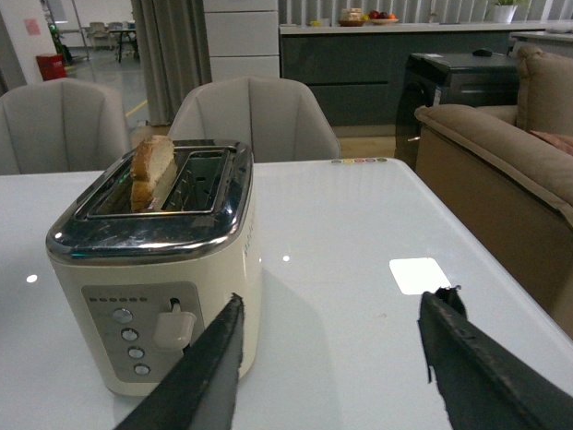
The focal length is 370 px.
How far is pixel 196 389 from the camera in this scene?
66 mm

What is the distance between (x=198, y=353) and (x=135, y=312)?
21.7 cm

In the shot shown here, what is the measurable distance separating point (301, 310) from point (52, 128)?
3.138 feet

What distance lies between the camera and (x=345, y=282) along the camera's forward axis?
1.669ft

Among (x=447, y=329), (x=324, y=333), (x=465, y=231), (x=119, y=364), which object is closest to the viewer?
(x=447, y=329)

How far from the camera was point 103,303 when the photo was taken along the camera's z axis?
10.39 inches

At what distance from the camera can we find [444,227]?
2.062 feet

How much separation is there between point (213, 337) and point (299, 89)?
102.7 centimetres

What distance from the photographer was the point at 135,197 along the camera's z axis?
0.320 m

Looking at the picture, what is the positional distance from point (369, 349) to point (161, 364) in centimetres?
22.7

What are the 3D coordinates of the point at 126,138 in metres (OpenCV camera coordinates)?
(-0.434, -0.207, 0.996)

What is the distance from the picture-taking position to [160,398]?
0.065m

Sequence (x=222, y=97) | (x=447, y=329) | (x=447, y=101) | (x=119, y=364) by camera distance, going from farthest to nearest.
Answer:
(x=447, y=101) > (x=222, y=97) > (x=119, y=364) > (x=447, y=329)

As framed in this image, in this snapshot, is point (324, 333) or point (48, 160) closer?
point (324, 333)

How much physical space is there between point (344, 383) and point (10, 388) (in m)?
0.344

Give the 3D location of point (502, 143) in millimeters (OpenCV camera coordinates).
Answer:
(720, -239, 1220)

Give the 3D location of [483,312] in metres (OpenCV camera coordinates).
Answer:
(0.246, 0.122, 0.456)

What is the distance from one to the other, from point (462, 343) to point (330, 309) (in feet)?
1.312

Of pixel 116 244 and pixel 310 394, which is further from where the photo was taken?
pixel 310 394

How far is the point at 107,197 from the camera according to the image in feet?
1.065

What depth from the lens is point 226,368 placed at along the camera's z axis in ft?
0.267

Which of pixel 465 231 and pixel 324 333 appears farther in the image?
pixel 465 231

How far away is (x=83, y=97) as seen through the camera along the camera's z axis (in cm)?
101.1
